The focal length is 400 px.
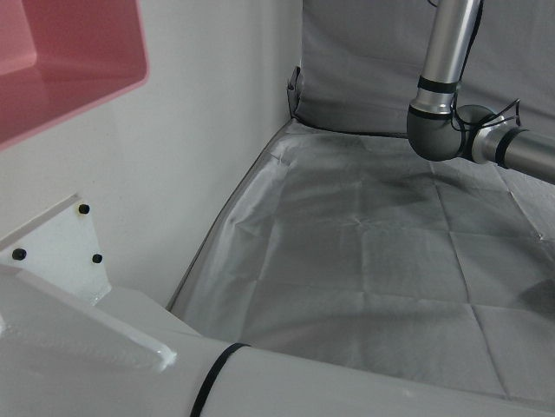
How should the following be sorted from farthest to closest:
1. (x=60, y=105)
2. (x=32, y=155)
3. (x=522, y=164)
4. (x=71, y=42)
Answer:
1. (x=522, y=164)
2. (x=32, y=155)
3. (x=71, y=42)
4. (x=60, y=105)

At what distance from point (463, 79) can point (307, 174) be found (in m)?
0.60

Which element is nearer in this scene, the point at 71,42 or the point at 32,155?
the point at 71,42

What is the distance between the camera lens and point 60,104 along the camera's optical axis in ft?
0.85

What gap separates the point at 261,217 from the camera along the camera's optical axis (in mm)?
825

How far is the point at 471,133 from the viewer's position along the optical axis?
2.829 feet

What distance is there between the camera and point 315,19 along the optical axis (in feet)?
4.13

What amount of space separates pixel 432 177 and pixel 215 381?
92.7cm

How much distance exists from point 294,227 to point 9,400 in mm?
608

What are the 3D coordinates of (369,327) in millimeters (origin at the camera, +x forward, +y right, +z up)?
(618, 141, -184)

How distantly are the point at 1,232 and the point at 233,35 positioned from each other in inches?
22.19

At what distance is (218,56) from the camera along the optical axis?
27.35 inches

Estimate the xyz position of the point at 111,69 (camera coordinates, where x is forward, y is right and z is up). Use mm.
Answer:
(320, -134, 112)

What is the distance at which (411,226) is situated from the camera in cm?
84.3

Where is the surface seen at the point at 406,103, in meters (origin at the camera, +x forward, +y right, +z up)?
(1.288, 0.410, 0.336)

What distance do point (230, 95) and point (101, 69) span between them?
18.18 inches

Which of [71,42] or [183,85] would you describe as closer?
[71,42]

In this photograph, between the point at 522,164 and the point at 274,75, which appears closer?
the point at 522,164

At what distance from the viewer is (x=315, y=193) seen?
3.086 ft

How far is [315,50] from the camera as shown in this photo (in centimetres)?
130.1

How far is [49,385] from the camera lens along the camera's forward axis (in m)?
0.26

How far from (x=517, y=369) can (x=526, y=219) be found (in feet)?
1.37

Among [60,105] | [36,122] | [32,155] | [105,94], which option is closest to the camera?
[36,122]
